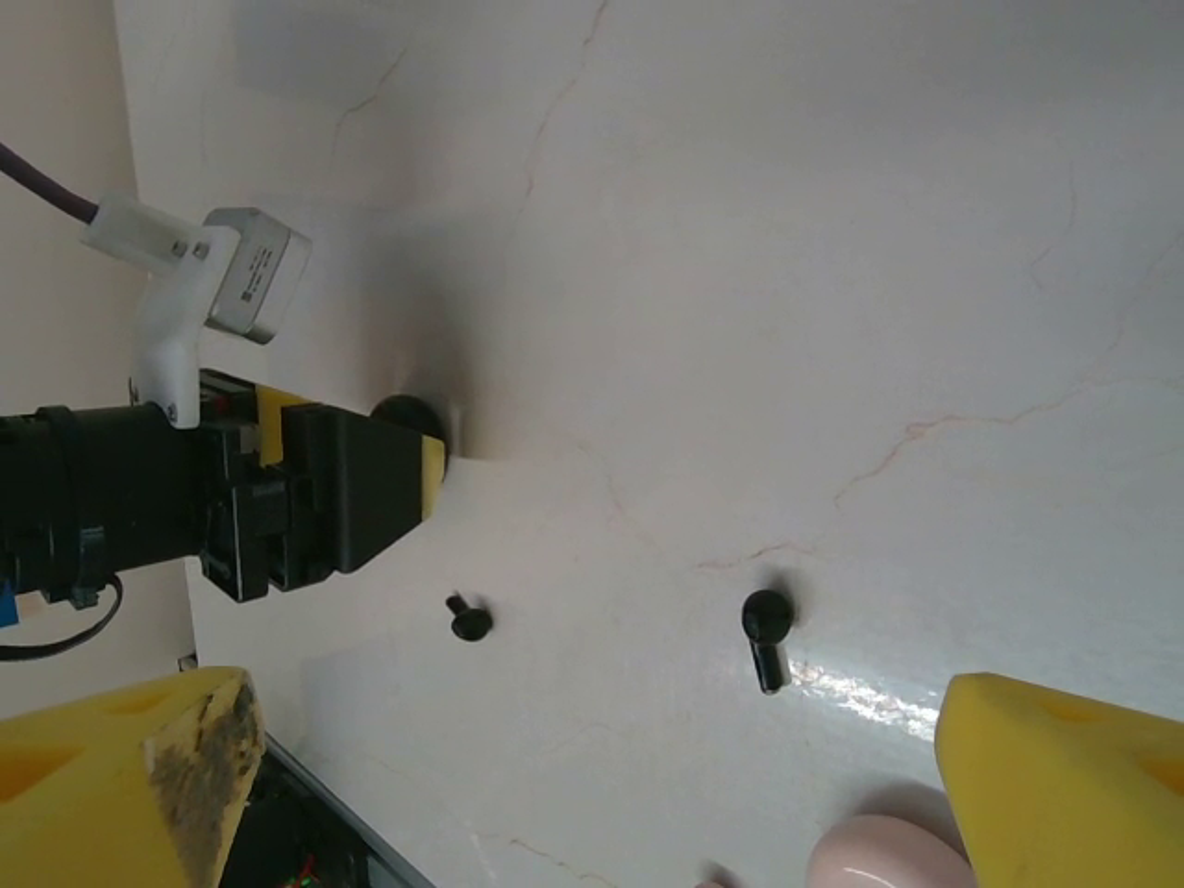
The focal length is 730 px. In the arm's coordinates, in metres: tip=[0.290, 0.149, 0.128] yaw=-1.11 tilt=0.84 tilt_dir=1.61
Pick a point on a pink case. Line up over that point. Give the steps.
Pink case: at (888, 855)
Spot straight below the gripper: (945, 531)
Error right in the image ≈ 0.000 m
Error up in the image ≈ -0.079 m
Image right, in the arm's axes = (cos(yaw), sin(yaw)) = (cos(-1.11), sin(-1.11)) = (0.445, -0.896)
Image up, in the arm's axes = (-sin(yaw), cos(yaw)) = (0.896, 0.445)
Move = error right × image right + error up × image up = 0.000 × (0.445, -0.896) + (-0.079) × (0.896, 0.445) = (-0.071, -0.035) m
Goal = tip + move = (0.290, 0.149) + (-0.071, -0.035) = (0.219, 0.114) m
Length of the move = √((-0.071)² + (-0.035)²) = 0.079 m
Already lined up (within 0.02 m)? 0.079 ≥ 0.02, so no
